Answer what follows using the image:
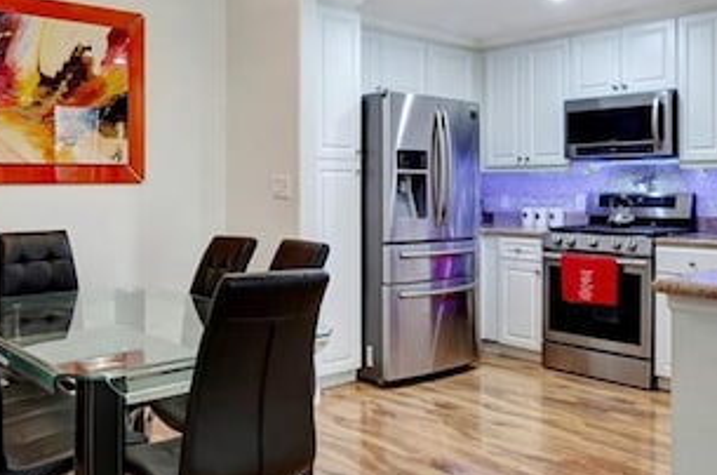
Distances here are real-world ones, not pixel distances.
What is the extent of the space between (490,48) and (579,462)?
12.2 feet

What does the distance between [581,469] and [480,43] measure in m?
3.81

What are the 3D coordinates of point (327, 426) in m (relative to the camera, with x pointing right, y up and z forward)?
(-0.15, -0.95, 3.89)

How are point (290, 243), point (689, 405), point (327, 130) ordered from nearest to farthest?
point (689, 405)
point (290, 243)
point (327, 130)

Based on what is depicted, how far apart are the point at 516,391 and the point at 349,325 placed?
107 cm

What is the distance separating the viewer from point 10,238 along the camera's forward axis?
3.51m

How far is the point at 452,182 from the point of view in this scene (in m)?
5.07

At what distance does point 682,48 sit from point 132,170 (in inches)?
134

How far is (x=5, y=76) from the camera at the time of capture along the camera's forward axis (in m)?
3.75

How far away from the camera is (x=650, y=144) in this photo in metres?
4.98

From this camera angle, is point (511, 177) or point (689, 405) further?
point (511, 177)

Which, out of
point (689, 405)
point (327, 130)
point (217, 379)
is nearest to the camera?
point (217, 379)

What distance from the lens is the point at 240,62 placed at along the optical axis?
4.43 meters

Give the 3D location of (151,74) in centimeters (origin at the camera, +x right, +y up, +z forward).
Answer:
(-110, 87, 426)

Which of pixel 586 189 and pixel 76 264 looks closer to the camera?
pixel 76 264

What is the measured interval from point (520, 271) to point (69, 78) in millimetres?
3139

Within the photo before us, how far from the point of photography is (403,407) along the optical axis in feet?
14.0

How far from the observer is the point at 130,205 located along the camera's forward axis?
4.18 m

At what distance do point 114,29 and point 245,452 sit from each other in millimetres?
2875

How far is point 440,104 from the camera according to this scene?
197 inches

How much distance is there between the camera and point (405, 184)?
15.8 feet

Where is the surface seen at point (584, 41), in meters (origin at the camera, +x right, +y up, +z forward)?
(1.57, 1.36, 5.48)

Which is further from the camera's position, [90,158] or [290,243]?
[90,158]
